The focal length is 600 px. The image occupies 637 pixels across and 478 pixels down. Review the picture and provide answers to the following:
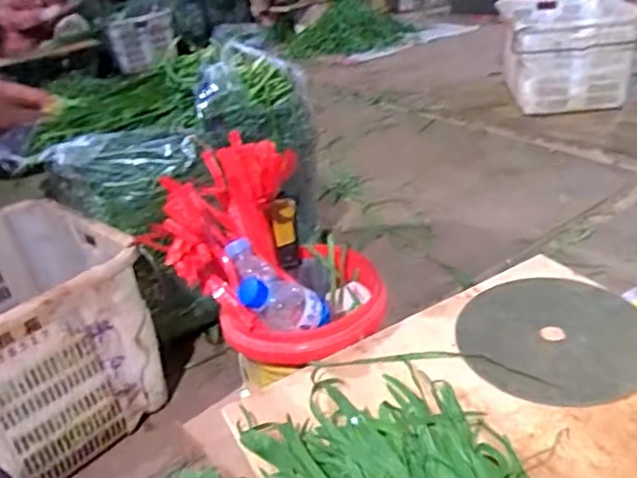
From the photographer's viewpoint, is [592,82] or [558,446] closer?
[558,446]

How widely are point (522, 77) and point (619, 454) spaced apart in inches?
70.35

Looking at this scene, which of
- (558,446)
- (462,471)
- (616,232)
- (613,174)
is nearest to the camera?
(462,471)

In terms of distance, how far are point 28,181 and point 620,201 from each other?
142.4 cm

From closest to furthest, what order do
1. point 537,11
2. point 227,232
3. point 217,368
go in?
1. point 227,232
2. point 217,368
3. point 537,11

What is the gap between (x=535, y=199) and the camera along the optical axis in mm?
1596

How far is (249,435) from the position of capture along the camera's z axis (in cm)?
56.0

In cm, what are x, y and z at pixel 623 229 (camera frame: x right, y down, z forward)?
(74.5, -2.2, 142.5)

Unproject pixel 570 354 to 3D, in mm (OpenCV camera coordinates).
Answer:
(264, 121, 615)

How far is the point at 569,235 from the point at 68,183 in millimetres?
1125

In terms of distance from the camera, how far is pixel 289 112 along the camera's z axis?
4.028ft

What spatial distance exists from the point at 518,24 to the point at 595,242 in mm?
919

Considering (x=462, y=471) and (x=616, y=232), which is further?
(x=616, y=232)

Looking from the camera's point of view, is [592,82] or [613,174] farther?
[592,82]

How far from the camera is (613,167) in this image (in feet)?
5.56

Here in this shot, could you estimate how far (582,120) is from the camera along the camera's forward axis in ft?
6.44

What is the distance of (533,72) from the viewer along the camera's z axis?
6.516 ft

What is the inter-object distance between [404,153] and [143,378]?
119.9 centimetres

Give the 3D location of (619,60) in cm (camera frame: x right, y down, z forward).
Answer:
(98.1, -58.2, 190.2)

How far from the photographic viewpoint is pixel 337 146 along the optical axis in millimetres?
2107

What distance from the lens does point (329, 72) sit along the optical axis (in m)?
2.82

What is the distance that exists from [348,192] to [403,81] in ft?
3.47

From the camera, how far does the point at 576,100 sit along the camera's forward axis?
1.99m
